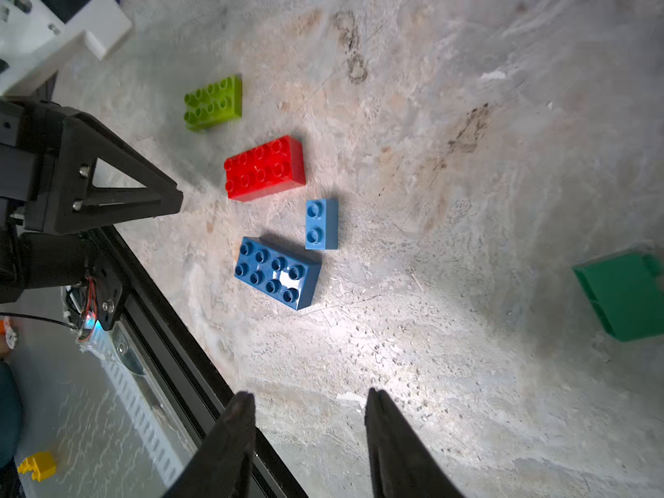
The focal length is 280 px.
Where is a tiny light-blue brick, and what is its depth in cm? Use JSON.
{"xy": [323, 208], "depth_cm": 18.3}
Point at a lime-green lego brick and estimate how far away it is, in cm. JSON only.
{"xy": [212, 102], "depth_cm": 24.3}
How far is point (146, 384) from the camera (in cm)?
30.8
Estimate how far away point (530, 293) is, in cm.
14.3
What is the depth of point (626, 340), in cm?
11.7
